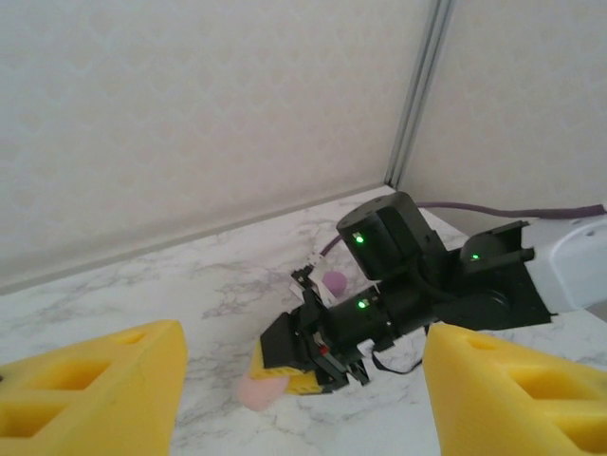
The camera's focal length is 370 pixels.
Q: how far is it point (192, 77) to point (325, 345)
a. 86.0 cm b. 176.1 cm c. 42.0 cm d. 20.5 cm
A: c
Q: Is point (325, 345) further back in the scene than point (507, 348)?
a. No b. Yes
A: b
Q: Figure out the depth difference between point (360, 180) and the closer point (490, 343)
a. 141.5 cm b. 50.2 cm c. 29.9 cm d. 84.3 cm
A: d
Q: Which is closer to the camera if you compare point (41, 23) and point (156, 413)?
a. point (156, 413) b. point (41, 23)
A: a
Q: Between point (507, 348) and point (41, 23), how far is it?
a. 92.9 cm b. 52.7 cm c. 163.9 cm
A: b
